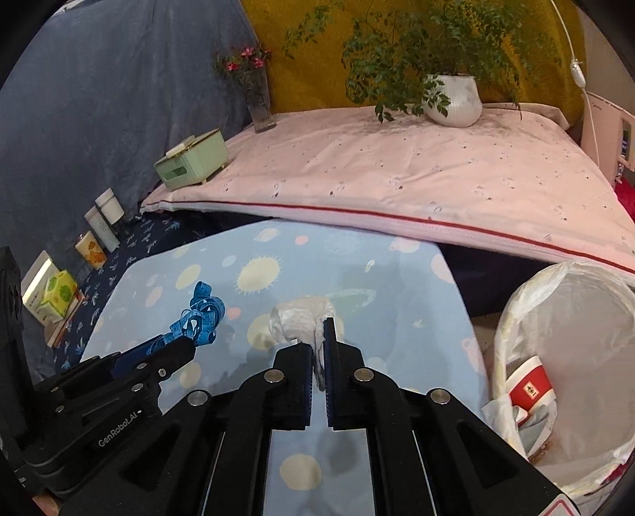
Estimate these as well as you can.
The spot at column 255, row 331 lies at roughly 258 mm from the camera.
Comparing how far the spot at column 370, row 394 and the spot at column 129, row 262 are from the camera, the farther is the spot at column 129, row 262.
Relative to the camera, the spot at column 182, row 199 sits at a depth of 554 mm.
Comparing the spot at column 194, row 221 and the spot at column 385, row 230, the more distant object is the spot at column 194, row 221.
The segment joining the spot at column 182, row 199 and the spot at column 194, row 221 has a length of 127 mm.
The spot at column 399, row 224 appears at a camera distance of 288 mm.
